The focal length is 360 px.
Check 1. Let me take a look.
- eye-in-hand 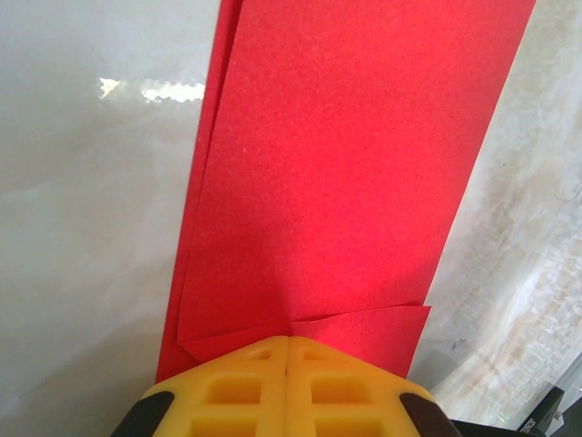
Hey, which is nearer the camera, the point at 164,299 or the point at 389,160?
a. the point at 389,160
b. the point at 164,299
b.
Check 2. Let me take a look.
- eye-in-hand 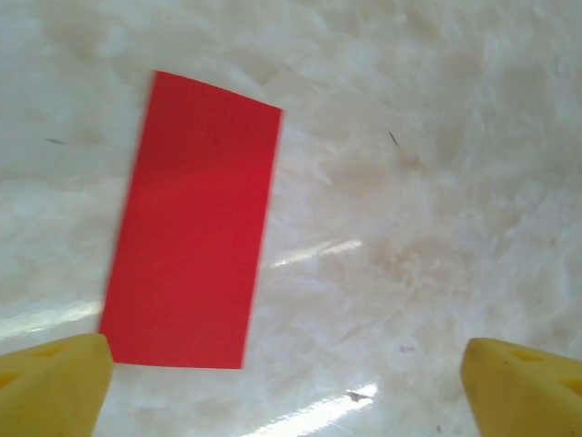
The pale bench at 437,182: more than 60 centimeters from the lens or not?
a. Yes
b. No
b.
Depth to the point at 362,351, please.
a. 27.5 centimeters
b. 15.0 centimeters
a.
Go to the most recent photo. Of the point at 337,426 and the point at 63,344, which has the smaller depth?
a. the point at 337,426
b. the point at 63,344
b.
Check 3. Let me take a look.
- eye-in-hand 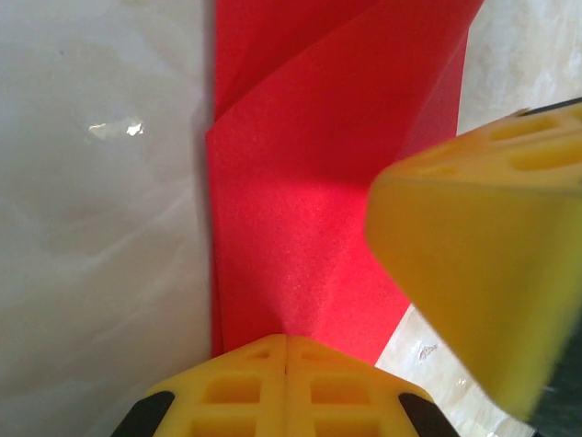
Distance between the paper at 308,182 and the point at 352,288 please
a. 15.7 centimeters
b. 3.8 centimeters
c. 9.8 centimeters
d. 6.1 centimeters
b.
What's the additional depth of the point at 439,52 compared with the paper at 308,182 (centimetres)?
2.2 centimeters
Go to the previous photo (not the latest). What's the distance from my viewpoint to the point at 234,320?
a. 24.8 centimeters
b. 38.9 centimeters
a.
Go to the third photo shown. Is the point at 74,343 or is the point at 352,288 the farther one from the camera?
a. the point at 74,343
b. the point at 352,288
b.
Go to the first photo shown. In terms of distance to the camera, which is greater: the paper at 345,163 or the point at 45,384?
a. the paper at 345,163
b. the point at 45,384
a.
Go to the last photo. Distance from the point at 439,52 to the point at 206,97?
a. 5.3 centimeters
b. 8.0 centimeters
b.
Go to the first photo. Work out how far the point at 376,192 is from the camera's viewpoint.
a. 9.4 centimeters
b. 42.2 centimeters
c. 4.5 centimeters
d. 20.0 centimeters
a.
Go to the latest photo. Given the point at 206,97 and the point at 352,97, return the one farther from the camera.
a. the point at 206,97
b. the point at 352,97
b.
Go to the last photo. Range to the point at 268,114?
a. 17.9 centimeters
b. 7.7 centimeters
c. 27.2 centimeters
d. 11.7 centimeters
b.
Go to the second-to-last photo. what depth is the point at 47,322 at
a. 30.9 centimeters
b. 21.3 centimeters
b.
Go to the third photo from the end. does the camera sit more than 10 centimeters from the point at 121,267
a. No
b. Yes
a.
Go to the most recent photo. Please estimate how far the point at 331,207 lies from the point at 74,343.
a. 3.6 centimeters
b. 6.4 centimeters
b.
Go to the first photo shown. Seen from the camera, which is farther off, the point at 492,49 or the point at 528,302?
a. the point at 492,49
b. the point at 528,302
b.
